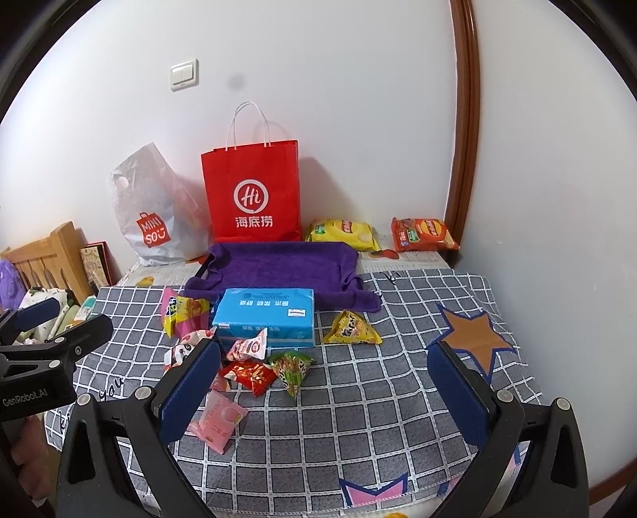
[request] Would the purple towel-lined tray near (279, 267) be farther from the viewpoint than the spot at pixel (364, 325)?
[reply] Yes
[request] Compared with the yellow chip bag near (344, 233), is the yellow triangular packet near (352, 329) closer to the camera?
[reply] Yes
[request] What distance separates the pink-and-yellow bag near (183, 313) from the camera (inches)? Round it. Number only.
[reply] 14
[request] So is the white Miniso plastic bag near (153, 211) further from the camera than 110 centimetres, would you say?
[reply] No
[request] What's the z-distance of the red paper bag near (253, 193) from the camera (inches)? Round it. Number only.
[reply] 21
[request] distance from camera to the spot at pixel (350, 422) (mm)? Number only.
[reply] 265
